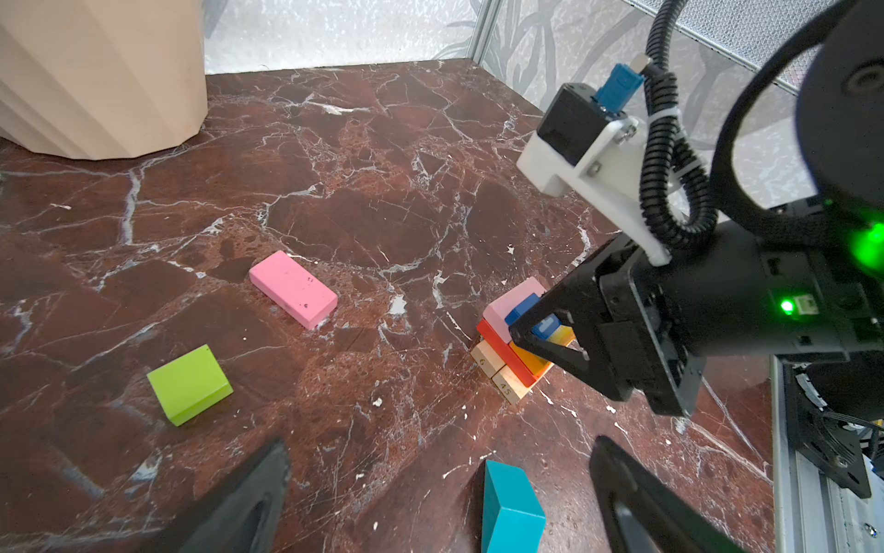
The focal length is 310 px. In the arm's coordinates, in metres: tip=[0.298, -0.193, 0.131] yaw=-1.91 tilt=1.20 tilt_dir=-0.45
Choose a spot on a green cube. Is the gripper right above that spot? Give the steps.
Green cube: pixel (189, 384)
Spot straight below the gripper: (381, 509)
Offset right in the picture ≈ -0.119 m
Offset up in the picture ≈ 0.051 m
Picture right, in the arm's axes = (cos(yaw), sin(yaw)) = (cos(-1.91), sin(-1.91)) = (-0.333, -0.943)
Picture up, in the arm's axes = (-sin(yaw), cos(yaw)) = (0.943, -0.333)
Move = offset right · picture right + offset up · picture up = -0.119 · (-0.333, -0.943) + 0.051 · (0.943, -0.333) = (0.088, 0.095) m
New position = tip + move = (0.298, -0.193) + (0.088, 0.095) = (0.386, -0.098) m
Length of the move = √(0.088² + 0.095²) = 0.129 m
Lined up (within 0.02 m)? 0.129 ≥ 0.02, so no
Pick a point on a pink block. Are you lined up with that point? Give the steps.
Pink block: pixel (293, 295)
Spot straight below the gripper: (381, 509)
Offset right in the picture ≈ -0.081 m
Offset up in the picture ≈ 0.118 m
Picture right, in the arm's axes = (cos(yaw), sin(yaw)) = (cos(-1.91), sin(-1.91)) = (-0.333, -0.943)
Picture up, in the arm's axes = (-sin(yaw), cos(yaw)) = (0.943, -0.333)
Move = offset right · picture right + offset up · picture up = -0.081 · (-0.333, -0.943) + 0.118 · (0.943, -0.333) = (0.138, 0.037) m
New position = tip + move = (0.298, -0.193) + (0.138, 0.037) = (0.436, -0.156) m
Length of the move = √(0.138² + 0.037²) = 0.143 m
Lined up (within 0.02 m)? 0.143 ≥ 0.02, so no
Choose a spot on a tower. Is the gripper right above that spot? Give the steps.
Tower: pixel (508, 351)
Spot straight below the gripper: (381, 509)
Offset right in the picture ≈ 0.085 m
Offset up in the picture ≈ 0.093 m
Picture right, in the arm's axes = (cos(yaw), sin(yaw)) = (cos(-1.91), sin(-1.91)) = (-0.333, -0.943)
Picture up, in the arm's axes = (-sin(yaw), cos(yaw)) = (0.943, -0.333)
Move = offset right · picture right + offset up · picture up = 0.085 · (-0.333, -0.943) + 0.093 · (0.943, -0.333) = (0.059, -0.111) m
New position = tip + move = (0.298, -0.193) + (0.059, -0.111) = (0.357, -0.304) m
Length of the move = √(0.059² + (-0.111)²) = 0.126 m
Lined up (within 0.02 m)? 0.126 ≥ 0.02, so no
